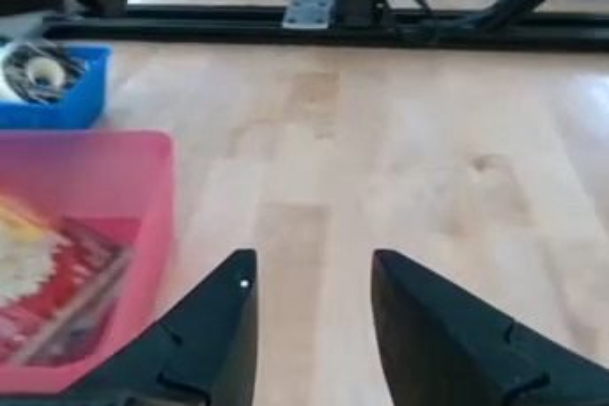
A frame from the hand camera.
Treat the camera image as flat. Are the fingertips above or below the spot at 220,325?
Above.
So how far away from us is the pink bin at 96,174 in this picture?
37.1 centimetres.
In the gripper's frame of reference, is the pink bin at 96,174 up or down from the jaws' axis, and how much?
Down 7.3 centimetres.
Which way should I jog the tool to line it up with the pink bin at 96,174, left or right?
Left.
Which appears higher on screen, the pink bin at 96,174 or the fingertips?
The pink bin at 96,174.
